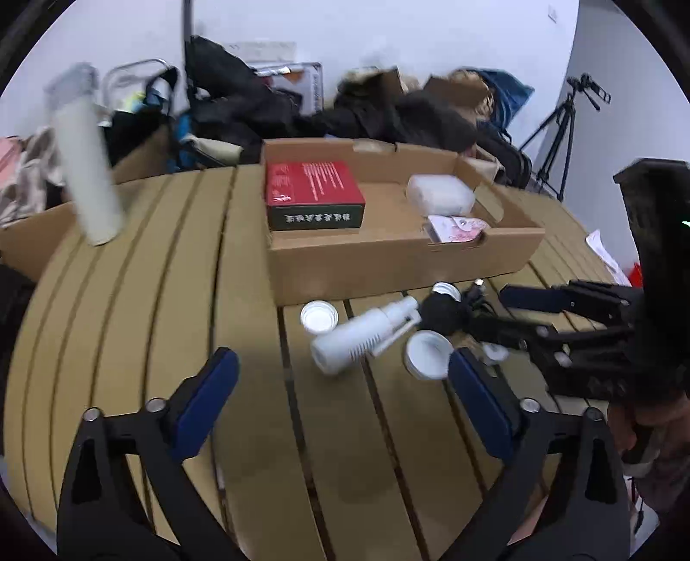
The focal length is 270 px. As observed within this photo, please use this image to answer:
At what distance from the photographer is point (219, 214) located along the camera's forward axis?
0.975ft

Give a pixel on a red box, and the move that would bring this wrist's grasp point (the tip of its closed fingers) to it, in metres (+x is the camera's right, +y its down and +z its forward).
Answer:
[313, 190], offset (-0.032, -0.128, 0.154)

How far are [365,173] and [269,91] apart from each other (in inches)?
18.48

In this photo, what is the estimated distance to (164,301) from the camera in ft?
0.666

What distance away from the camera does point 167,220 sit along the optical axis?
279 mm

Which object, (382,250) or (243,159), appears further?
(243,159)

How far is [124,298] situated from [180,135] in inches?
16.20

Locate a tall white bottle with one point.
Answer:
(89,173)

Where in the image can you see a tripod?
[556,138]

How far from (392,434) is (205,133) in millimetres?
585

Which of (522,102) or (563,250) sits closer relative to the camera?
(563,250)

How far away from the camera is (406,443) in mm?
156

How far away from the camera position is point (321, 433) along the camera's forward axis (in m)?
0.155

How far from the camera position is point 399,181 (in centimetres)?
39.8

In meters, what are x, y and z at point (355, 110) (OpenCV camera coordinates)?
(0.036, -0.457, 0.641)

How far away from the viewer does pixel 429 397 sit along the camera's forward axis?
7.15 inches

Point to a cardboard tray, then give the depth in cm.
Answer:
[388,263], 21.3 cm

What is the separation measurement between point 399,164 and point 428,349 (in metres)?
0.290

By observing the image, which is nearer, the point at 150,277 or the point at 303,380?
the point at 303,380

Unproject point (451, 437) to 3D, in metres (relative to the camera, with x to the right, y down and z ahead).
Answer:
(0.081, 0.121, 0.159)

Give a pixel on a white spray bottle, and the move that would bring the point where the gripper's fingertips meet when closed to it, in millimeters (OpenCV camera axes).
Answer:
[362,337], offset (15, 9, 55)

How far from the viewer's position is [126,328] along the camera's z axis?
17.6 cm
